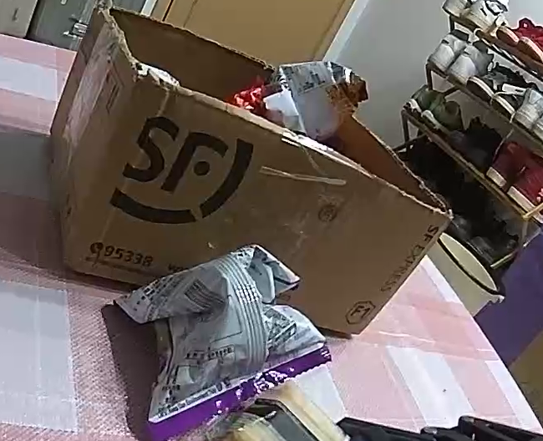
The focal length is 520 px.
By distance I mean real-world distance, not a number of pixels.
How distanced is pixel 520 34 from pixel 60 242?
1842 mm

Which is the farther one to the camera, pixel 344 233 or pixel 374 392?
pixel 374 392

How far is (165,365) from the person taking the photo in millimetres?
200

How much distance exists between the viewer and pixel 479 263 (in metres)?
1.409

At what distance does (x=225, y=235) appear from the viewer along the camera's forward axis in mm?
238

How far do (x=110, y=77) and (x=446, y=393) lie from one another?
0.990 feet

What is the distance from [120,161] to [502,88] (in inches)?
69.79

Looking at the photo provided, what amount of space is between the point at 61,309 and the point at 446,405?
0.267 meters

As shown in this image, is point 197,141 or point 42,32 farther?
point 42,32

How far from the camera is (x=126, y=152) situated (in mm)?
201

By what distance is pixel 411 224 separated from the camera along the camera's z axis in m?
0.273

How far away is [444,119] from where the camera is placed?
6.137 feet

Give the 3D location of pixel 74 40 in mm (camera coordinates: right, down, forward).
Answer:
(-659, -659, 1660)

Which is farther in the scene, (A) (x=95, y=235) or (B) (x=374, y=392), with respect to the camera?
(B) (x=374, y=392)

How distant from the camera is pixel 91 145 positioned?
0.210 meters

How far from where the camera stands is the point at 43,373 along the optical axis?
0.178 metres

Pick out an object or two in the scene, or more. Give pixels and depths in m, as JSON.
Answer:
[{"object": "box", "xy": [227, 183], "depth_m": 0.222}, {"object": "cracker pack", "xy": [277, 433], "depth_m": 0.203}, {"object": "shoe rack", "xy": [520, 124], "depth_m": 1.564}, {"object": "bag", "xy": [219, 333], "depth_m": 0.191}]

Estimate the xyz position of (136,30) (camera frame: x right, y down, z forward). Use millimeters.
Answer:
(-82, -126, 314)
